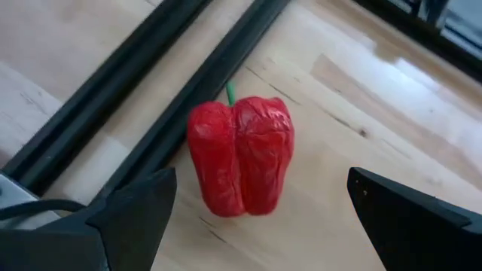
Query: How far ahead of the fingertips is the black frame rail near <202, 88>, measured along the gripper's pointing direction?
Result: around 8.8 cm
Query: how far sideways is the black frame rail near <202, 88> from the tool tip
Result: 4.1 cm to the left
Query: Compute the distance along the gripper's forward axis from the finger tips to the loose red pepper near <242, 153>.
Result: around 2.8 cm
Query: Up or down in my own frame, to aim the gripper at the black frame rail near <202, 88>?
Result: up
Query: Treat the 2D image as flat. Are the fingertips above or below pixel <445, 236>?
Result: above
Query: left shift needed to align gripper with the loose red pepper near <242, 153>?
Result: yes
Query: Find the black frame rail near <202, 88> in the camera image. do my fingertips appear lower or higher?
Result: lower
